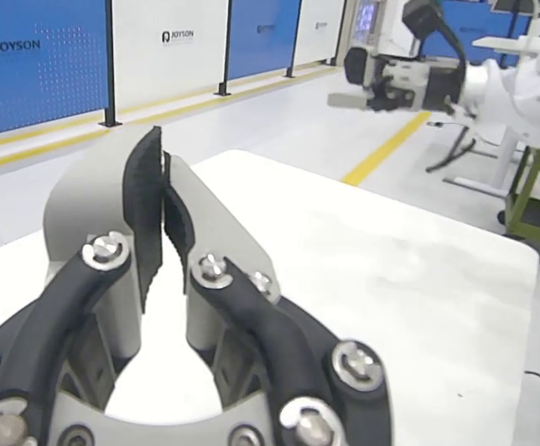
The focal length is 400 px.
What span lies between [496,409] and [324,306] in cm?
19.0

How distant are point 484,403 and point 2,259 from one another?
0.581 m

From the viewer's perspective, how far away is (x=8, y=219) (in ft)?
5.084

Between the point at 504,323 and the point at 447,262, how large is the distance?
121mm

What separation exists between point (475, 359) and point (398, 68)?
346mm

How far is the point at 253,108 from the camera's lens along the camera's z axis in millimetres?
3417

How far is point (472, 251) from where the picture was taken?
2.388ft

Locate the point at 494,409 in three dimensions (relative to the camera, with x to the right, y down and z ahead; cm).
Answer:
(21.5, 17.9, 46.0)

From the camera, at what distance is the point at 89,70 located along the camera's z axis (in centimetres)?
238.7

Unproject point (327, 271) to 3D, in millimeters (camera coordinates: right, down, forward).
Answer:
(78, 66, 611)

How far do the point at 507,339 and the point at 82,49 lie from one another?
2570 millimetres

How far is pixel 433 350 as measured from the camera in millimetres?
514

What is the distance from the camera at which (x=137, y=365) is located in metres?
0.414

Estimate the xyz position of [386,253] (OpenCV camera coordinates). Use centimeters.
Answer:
(17.4, 4.4, 67.5)

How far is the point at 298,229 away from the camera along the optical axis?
697 millimetres

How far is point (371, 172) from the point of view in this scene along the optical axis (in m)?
2.647

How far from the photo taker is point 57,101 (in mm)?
2269
